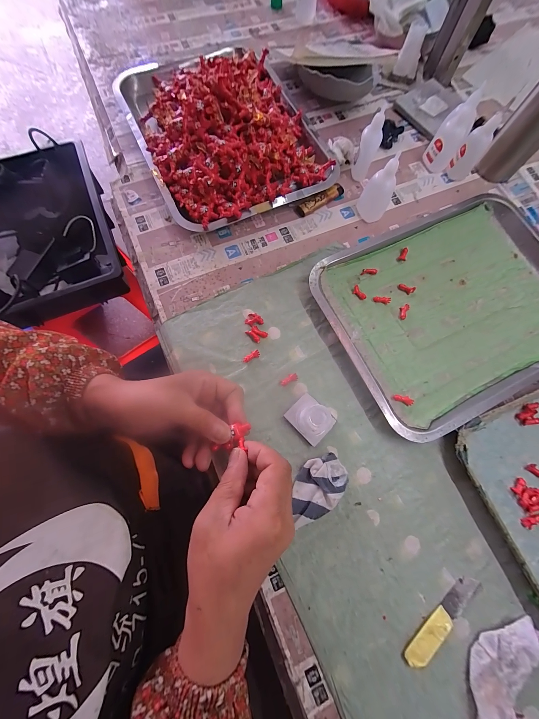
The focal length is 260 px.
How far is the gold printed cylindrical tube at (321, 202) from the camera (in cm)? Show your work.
Opposite edges: (296, 213), (342, 187)
Real size ≈ 8.1 cm
Size in the image = sqrt((342 - 296)^2 + (213 - 187)^2) = 53 px
Depth = focal length * real size / size in the image = 260 * 8.1 / 53 = 39.7 cm
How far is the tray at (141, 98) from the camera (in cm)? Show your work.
Opposite edges: (191, 59), (265, 212)
Real size ≈ 26.0 cm
Size in the image = sqrt((265 - 191)^2 + (212 - 59)^2) = 170 px
Depth = focal length * real size / size in the image = 260 * 26.0 / 170 = 39.8 cm
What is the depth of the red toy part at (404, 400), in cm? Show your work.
Opposite edges: (393, 395), (413, 404)
Real size ≈ 2.7 cm
Size in the image = sqrt((413 - 393)^2 + (404 - 395)^2) = 22 px
Depth = focal length * real size / size in the image = 260 * 2.7 / 22 = 31.9 cm
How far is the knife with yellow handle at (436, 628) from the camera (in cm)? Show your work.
Opposite edges: (471, 578), (409, 666)
Real size ≈ 10.9 cm
Size in the image = sqrt((471 - 409)^2 + (666 - 578)^2) = 108 px
Depth = focal length * real size / size in the image = 260 * 10.9 / 108 = 26.2 cm
